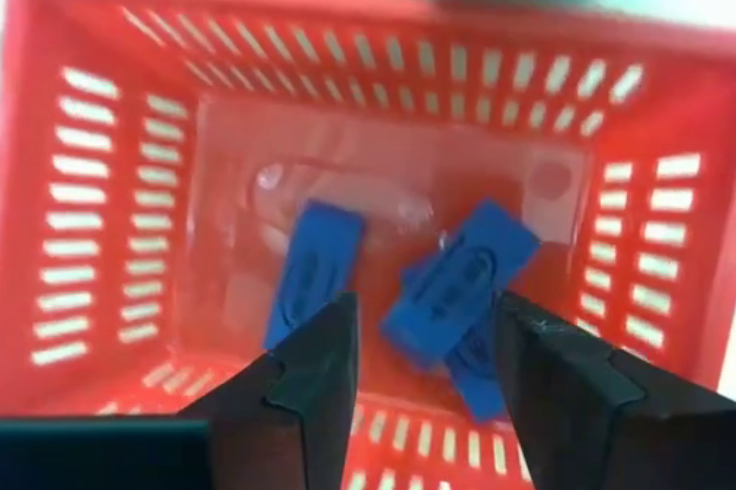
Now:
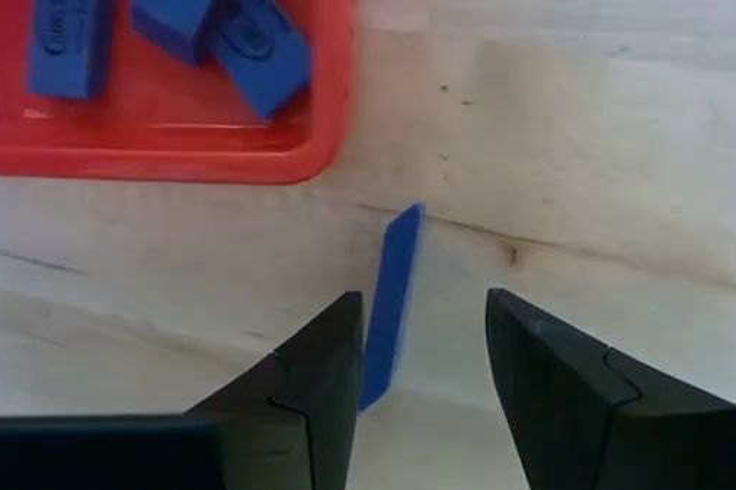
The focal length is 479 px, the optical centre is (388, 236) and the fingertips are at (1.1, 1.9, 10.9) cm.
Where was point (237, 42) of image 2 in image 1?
[467, 357]
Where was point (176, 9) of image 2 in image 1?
[428, 337]
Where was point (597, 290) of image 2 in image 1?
out of view
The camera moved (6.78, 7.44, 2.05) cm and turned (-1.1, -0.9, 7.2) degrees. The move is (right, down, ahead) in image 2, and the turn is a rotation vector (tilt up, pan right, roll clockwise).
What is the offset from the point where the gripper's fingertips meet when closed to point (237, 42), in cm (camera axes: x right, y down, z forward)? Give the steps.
Same point in image 1: (467, 357)
Lens distortion: small
Without the rotation = (467, 357) rotated by (1.1, 0.9, -7.2) degrees = (488, 336)
Parallax in y = 336 - 42 = 294 px
Pixels from centre = 336 - 236 = 100 px
Depth = (focal length × move down - pixels from centre × move ahead) / parallax = (479 × 7.44 - 100 × 2.05) / 294 = (3563.76 - 205) / 294 = 3358.76 / 294 = 11.4 cm
Right of the camera = (x - centre x) × depth / focal length = (237 - 388) × 11.4 / 479 = -3.6 cm
Down from the camera = (y - centre y) × depth / focal length = (42 - 236) × 11.4 / 479 = -4.6 cm
From the fingertips = (right, down, depth) - fingertips = (-3.6, -4.6, 11.4) - (1.1, 1.9, 10.9) = (-4.7, -6.5, 0.5) cm
Would the fingertips close on that exact spot? no
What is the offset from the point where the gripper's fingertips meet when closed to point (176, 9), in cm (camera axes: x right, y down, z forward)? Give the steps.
Same point in image 1: (428, 337)
Lens distortion: small
Without the rotation = (428, 337) rotated by (1.1, 0.9, -7.2) degrees = (447, 321)
Parallax in y = 321 - 9 = 312 px
Pixels from centre = 321 - 236 = 85 px
Depth = (focal length × move down - pixels from centre × move ahead) / parallax = (479 × 7.44 - 85 × 2.05) / 312 = (3563.76 - 174.25) / 312 = 3389.51 / 312 = 10.9 cm
Right of the camera = (x - centre x) × depth / focal length = (176 - 388) × 10.9 / 479 = -4.8 cm
Down from the camera = (y - centre y) × depth / focal length = (9 - 236) × 10.9 / 479 = -5.2 cm
From the fingertips = (right, down, depth) - fingertips = (-4.8, -5.2, 10.9) - (1.1, 1.9, 10.9) = (-5.9, -7.1, 0.0) cm
Would the fingertips close on that exact spot? no
